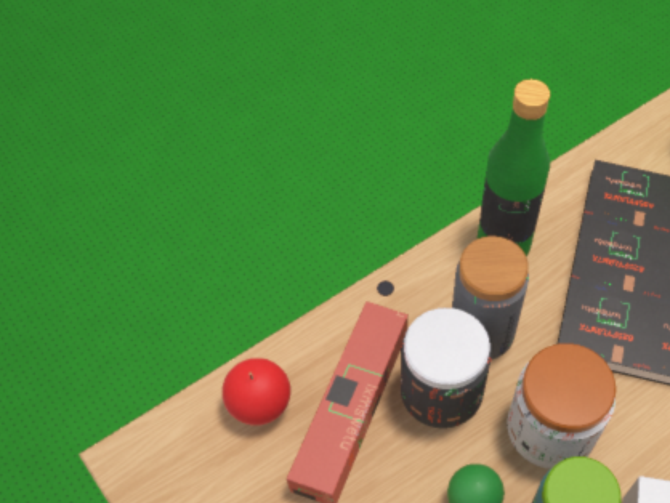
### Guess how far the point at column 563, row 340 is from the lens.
About 85 cm.

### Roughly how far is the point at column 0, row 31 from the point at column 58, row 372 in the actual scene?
About 104 cm.

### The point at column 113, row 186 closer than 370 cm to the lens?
Yep.

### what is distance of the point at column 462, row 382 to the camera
About 75 cm.

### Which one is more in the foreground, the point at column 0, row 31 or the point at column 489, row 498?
The point at column 489, row 498.

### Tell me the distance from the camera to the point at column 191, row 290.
About 201 cm.

